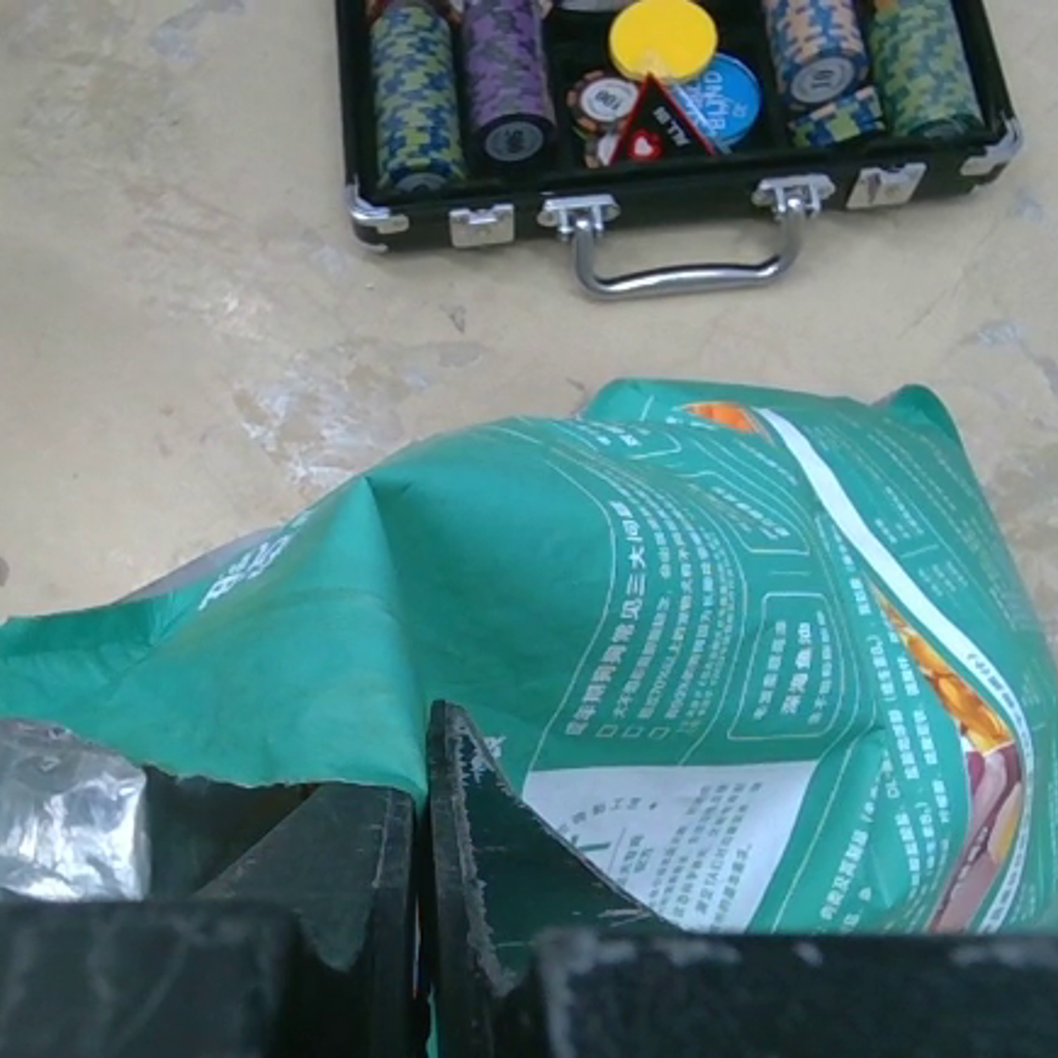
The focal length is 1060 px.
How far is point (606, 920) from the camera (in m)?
0.079
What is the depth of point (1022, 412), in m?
0.466
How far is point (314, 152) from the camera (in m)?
0.524
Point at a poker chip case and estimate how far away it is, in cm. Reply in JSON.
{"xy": [453, 188], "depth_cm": 46.8}
